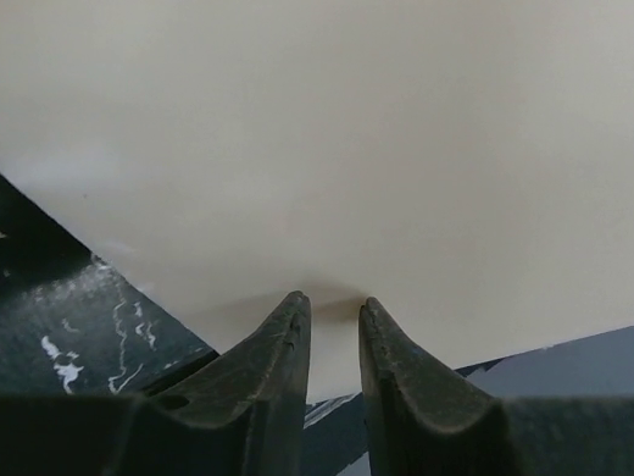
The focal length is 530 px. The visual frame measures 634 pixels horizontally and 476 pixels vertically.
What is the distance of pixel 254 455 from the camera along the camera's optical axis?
67mm

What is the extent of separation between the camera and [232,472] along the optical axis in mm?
54

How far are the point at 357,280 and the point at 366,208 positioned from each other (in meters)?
0.023

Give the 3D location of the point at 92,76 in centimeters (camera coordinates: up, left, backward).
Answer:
(4.2, 5.8, -13.9)

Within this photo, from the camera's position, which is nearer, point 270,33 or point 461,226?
point 270,33

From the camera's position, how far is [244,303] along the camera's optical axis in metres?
0.168

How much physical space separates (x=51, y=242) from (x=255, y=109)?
0.510ft

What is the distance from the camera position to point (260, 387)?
84mm

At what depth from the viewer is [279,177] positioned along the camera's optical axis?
152 mm

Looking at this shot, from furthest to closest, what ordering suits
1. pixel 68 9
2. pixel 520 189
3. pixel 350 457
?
pixel 350 457
pixel 520 189
pixel 68 9

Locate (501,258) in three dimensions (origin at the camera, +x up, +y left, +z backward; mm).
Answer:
(-6, -58, -164)

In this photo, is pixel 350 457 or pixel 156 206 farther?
pixel 350 457

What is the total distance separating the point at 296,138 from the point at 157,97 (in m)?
0.038

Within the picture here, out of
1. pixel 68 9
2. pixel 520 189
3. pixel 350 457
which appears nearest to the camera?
pixel 68 9

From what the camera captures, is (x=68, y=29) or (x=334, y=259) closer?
(x=68, y=29)

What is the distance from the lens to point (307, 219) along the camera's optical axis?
0.157m

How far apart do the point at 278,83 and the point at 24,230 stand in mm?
164

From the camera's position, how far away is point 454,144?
0.485 ft

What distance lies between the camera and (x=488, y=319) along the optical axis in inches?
6.69

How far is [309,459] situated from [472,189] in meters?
0.254

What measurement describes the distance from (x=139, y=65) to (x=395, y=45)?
66 mm

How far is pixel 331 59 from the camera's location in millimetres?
137

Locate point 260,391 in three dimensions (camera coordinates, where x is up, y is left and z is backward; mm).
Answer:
(-24, 9, -83)
